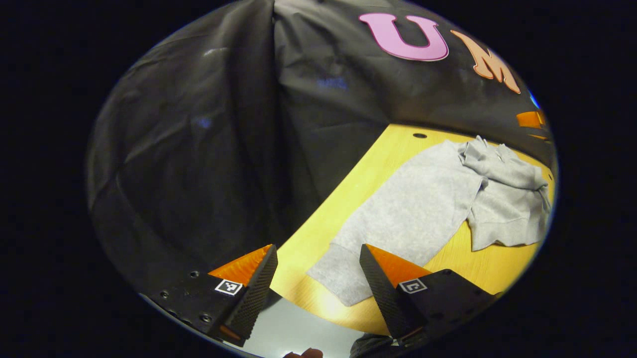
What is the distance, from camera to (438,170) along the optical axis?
27.5 centimetres

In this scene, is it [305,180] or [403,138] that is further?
[305,180]

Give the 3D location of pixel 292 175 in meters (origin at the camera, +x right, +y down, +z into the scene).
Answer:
(-0.115, -0.029, 0.711)

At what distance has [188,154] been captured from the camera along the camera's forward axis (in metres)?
0.299

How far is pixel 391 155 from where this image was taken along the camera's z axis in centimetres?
36.9

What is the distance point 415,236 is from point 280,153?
1.832 feet

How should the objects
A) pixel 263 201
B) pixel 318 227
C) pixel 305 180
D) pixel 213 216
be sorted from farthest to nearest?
pixel 305 180 > pixel 263 201 > pixel 213 216 > pixel 318 227

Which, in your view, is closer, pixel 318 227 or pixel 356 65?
pixel 318 227

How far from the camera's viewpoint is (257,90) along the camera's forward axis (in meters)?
0.424

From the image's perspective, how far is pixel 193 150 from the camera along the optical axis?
1.010 feet

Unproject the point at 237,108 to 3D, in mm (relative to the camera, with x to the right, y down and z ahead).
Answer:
(-239, -243, 383)

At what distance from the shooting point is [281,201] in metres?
0.652

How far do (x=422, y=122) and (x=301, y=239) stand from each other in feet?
2.152

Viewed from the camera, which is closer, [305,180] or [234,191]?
[234,191]

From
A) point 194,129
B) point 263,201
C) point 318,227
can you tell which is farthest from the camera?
point 263,201

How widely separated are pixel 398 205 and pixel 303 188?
0.574 meters

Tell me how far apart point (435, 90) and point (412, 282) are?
25.99 inches

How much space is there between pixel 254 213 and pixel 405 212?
490mm

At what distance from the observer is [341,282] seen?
0.484 feet

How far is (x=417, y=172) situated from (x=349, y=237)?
0.709ft

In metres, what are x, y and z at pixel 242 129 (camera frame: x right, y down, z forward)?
(-0.234, -0.179, 0.425)

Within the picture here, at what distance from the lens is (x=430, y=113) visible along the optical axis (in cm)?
45.9

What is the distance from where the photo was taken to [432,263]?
136 mm
